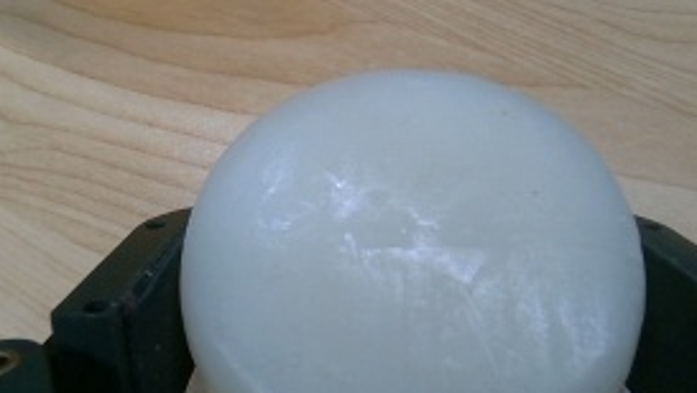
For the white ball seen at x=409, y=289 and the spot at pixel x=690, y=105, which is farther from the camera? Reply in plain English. The farther one is the spot at pixel x=690, y=105.
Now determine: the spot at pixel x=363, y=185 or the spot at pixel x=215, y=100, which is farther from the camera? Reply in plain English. The spot at pixel x=215, y=100 is deeper.
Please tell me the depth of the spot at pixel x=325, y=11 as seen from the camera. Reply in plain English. 5.9 in, roughly.
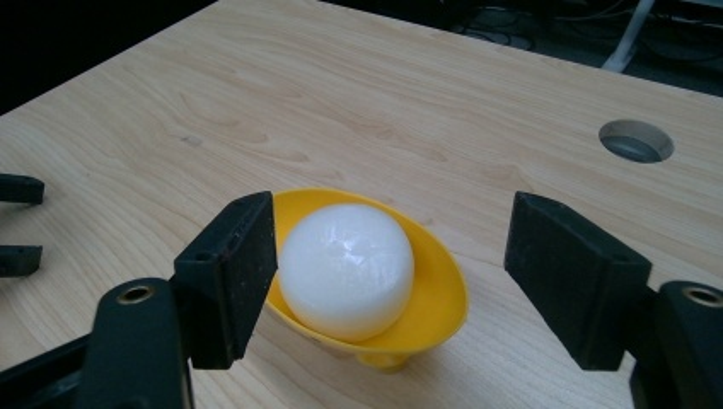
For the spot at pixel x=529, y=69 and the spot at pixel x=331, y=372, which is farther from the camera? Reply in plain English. The farther one is the spot at pixel x=529, y=69.
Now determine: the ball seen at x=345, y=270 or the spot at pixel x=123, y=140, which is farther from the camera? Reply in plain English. The spot at pixel x=123, y=140 is deeper.
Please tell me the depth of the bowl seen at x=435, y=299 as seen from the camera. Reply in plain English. 7.1 in, roughly.
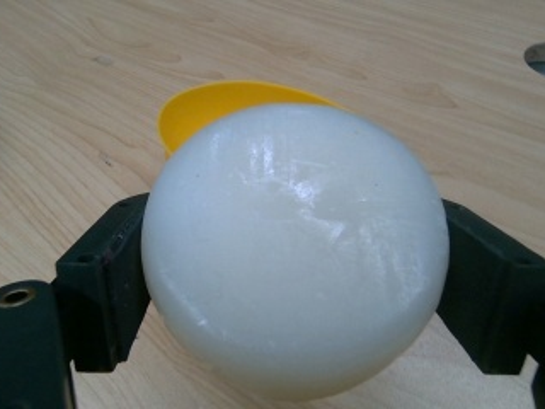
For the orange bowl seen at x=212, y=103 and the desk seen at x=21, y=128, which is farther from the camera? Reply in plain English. The farther one is the desk.
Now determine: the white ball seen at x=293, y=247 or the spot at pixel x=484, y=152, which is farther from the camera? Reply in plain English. The spot at pixel x=484, y=152 is deeper.
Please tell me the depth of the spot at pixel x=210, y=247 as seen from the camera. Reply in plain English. 2.8 in, roughly.
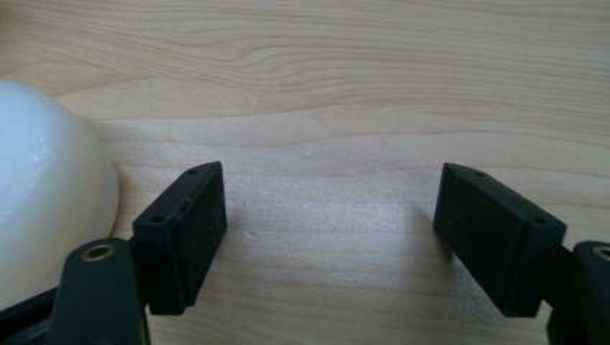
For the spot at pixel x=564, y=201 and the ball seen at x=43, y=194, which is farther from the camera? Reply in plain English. The farther one is the spot at pixel x=564, y=201.
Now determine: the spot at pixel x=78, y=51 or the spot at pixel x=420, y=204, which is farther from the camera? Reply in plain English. The spot at pixel x=78, y=51 is deeper.
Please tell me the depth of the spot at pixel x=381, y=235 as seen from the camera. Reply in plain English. 4.1 in, roughly.
